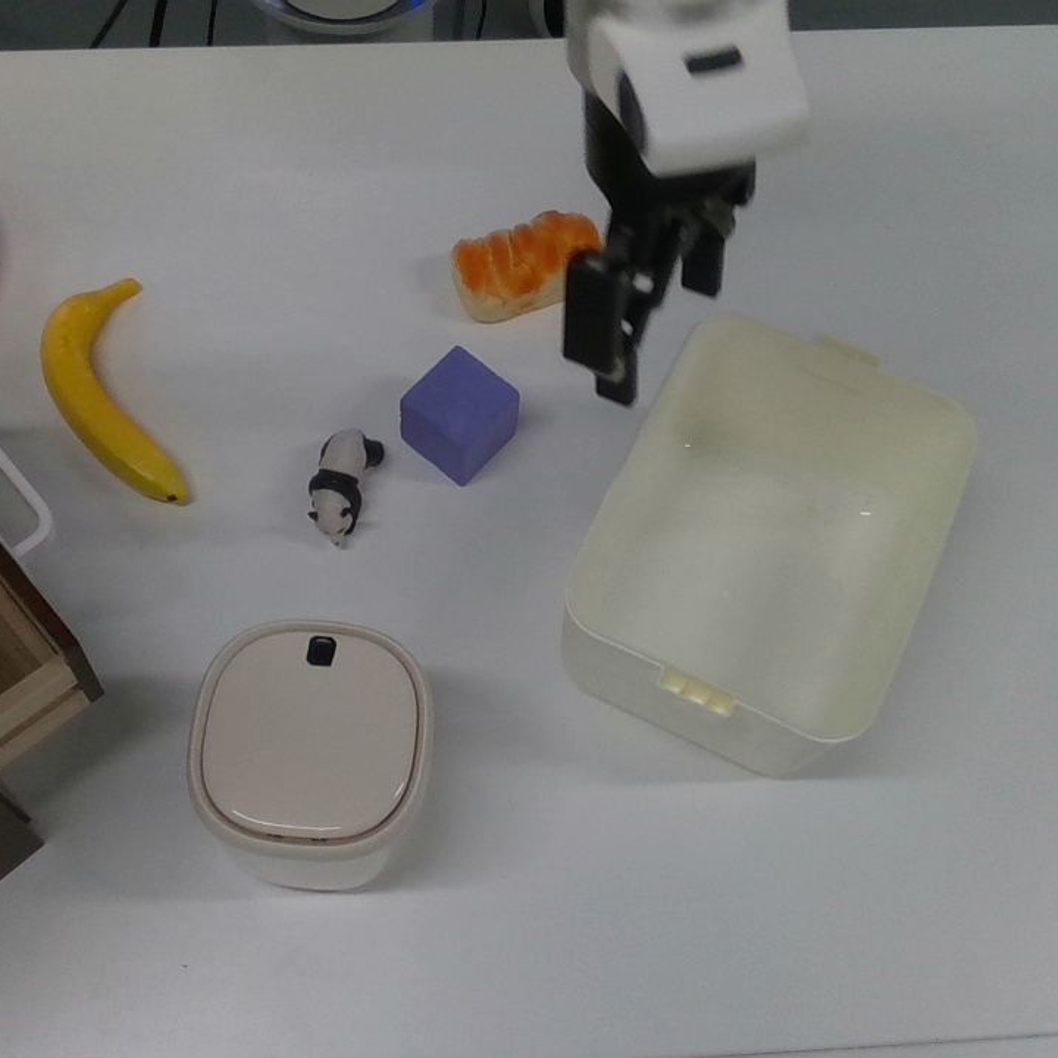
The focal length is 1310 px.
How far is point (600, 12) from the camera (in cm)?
51.4
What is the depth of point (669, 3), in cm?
50.2
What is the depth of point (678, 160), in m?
0.501
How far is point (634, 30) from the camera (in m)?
0.509
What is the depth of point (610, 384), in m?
0.654
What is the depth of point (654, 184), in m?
0.573
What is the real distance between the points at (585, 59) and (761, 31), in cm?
7.3
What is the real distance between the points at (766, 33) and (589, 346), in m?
0.166
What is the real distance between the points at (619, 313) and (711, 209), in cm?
7.5
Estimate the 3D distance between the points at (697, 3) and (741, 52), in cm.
2.5
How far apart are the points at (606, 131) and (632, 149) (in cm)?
1.4
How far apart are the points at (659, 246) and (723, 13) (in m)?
0.126
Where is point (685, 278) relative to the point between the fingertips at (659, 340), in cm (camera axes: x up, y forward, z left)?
3.6, 1.9, -1.8
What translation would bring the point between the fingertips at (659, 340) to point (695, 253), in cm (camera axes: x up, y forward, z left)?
4.6, 0.2, -2.0
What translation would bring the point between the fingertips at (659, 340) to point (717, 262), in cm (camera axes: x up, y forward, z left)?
4.1, -0.3, -3.1
